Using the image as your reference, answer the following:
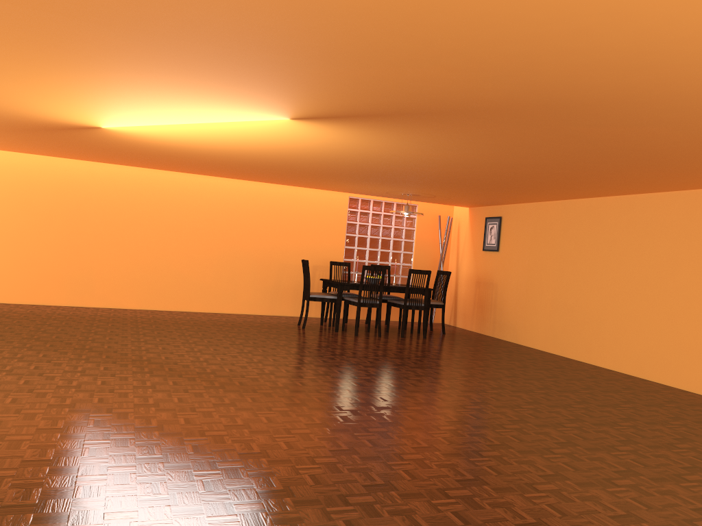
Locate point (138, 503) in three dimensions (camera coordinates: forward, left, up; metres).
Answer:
(2.07, 0.72, -0.82)

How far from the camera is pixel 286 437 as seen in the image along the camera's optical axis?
2943 mm

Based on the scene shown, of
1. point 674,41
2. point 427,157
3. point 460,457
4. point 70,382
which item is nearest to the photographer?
point 674,41

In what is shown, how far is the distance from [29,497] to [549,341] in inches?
229

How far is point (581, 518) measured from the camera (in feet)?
7.43

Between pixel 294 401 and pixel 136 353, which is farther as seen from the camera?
pixel 136 353

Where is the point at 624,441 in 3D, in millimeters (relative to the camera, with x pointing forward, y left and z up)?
(3385, -1521, -994)

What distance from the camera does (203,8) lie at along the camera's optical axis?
6.90 ft

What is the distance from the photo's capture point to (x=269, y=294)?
8144 millimetres

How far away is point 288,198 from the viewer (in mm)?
8177

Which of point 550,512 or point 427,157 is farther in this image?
point 427,157

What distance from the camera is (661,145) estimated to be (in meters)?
3.62

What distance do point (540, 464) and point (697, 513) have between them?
26.1 inches

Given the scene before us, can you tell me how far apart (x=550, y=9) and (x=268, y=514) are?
1.88 m

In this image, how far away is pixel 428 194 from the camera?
24.1 feet

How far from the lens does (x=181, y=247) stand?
7719mm

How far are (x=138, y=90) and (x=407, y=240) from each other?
5841 millimetres

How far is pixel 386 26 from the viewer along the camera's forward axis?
6.96 ft

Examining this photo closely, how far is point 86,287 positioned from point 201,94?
484 cm

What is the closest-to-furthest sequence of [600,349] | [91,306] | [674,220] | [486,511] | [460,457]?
[486,511]
[460,457]
[674,220]
[600,349]
[91,306]

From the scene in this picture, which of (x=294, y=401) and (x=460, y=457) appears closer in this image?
(x=460, y=457)

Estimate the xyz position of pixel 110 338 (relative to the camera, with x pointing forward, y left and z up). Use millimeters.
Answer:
(5289, 2096, -659)

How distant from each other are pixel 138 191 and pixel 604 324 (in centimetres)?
556
